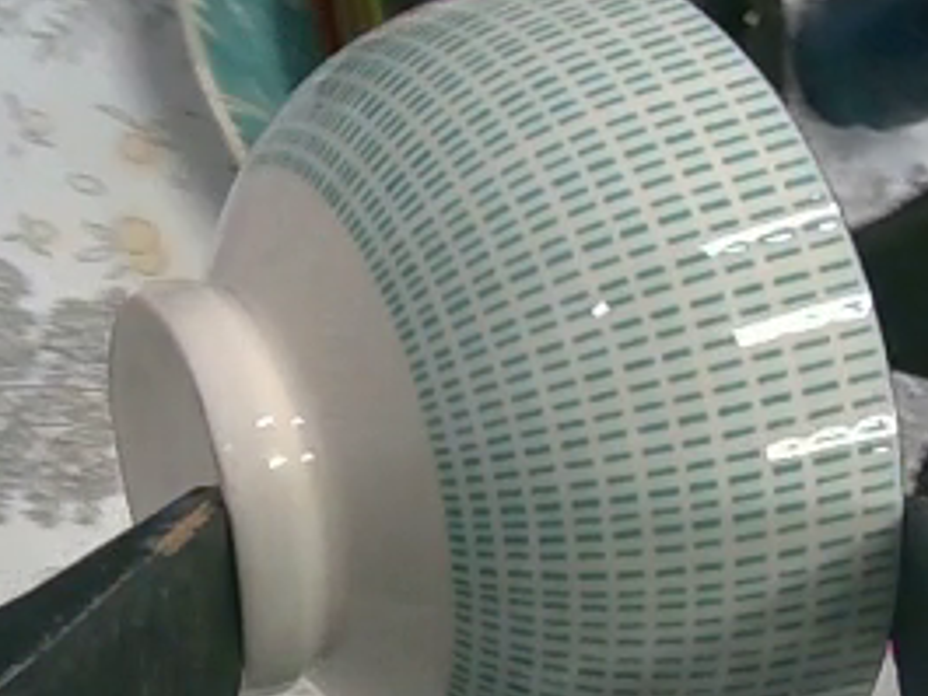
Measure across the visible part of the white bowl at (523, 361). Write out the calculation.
Physical size ≈ 6.6 cm
Edges: (232, 520), (870, 307)
Apparent size = √((870 - 232)² + (520 - 307)²) = 673 px
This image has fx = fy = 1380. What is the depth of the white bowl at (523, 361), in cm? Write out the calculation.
Depth = focal length · physical size / apparent size = 1380 · 6.6 / 673 = 13.5 cm
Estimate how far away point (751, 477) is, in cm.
12.9
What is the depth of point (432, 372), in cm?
13.1
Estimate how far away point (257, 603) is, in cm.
13.9
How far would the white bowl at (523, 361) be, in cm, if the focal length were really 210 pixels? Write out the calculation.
Depth = focal length · physical size / apparent size = 210 · 6.6 / 673 = 2.1 cm
